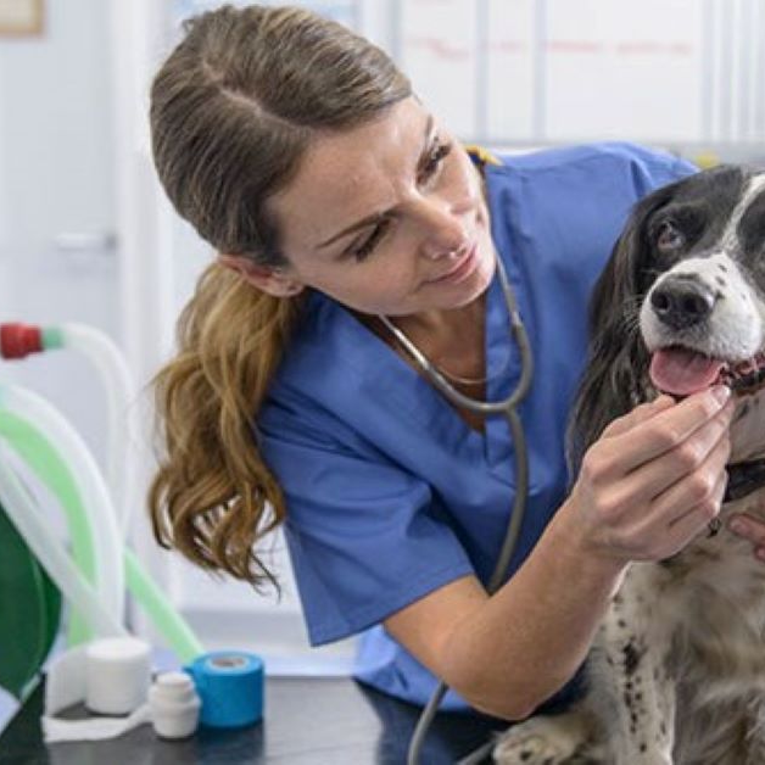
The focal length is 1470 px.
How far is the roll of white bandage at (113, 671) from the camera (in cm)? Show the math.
Endpoints: (117, 636), (117, 715)
Actual size: about 8.6 cm
Size in the image = 715 - 636 = 79 px
Depth = focal length * actual size / size in the image = 1470 * 8.6 / 79 = 160.0 cm
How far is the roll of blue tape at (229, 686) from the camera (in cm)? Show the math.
Endpoints: (184, 670), (265, 670)
Actual size: about 8.6 cm
Size in the image = 265 - 184 = 81 px
Depth = focal length * actual size / size in the image = 1470 * 8.6 / 81 = 156.1 cm
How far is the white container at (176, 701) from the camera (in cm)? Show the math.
Endpoints: (173, 670), (173, 740)
Actual size: about 7.3 cm
Size in the image = 740 - 670 = 70 px
Depth = focal length * actual size / size in the image = 1470 * 7.3 / 70 = 153.3 cm
